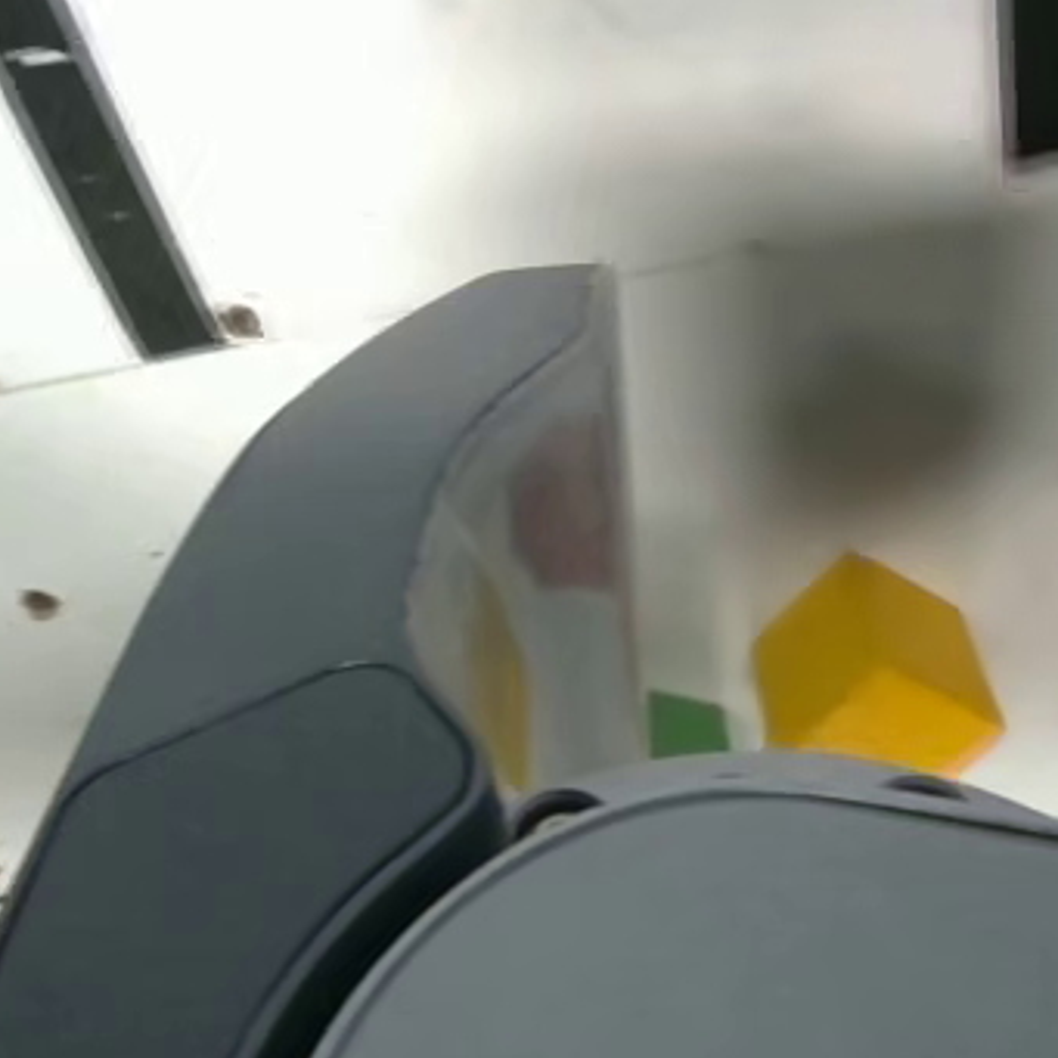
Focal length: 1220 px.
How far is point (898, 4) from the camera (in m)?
0.228
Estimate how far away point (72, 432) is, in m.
0.277
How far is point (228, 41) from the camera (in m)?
0.229
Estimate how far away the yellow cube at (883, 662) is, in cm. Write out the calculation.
Real span ≈ 5.7 cm
Opposite edges: (759, 641), (988, 680)
Span in the image = √((988 − 759)² + (680 − 641)²) = 232 px
Depth = focal length × real span ÷ span in the image = 1220 × 5.7 ÷ 232 = 30.0 cm
